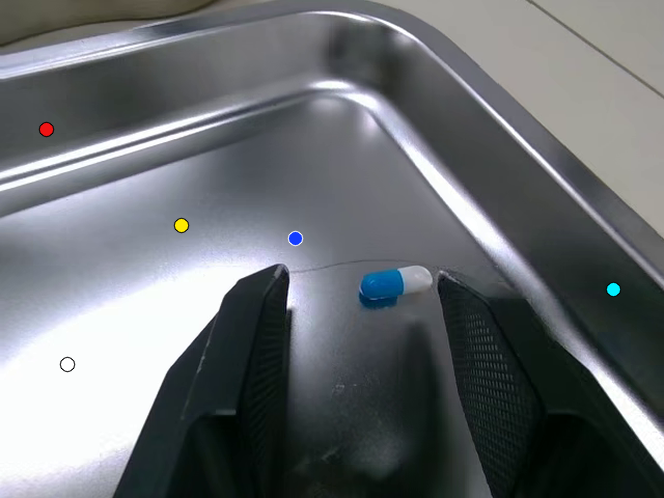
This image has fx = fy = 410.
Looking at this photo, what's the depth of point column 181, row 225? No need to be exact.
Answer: roughly 120 millimeters
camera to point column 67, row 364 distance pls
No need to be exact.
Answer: roughly 96 millimeters
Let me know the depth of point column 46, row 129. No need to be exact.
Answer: roughly 118 millimeters
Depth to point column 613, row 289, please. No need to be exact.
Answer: roughly 101 millimeters
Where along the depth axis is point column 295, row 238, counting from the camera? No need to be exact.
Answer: roughly 121 millimeters
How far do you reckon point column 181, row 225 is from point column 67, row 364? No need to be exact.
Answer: roughly 46 millimeters
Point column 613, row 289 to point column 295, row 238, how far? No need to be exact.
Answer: roughly 86 millimeters
